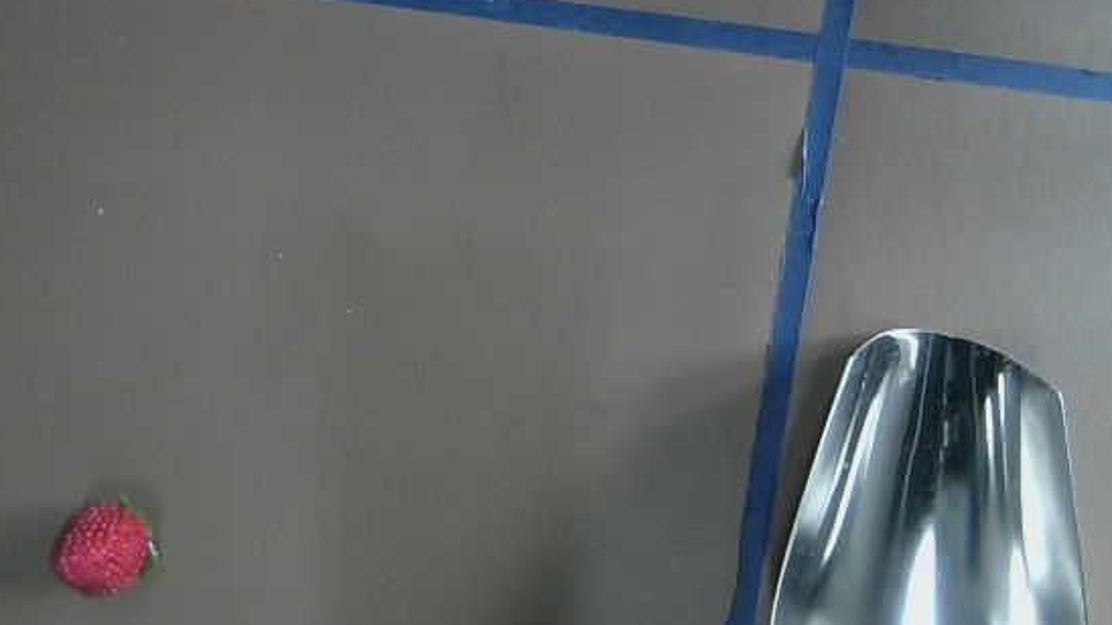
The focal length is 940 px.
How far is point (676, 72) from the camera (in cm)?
33.3
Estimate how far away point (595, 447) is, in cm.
33.7
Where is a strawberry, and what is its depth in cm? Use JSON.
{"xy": [102, 552], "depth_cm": 32.6}
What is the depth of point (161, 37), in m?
0.348
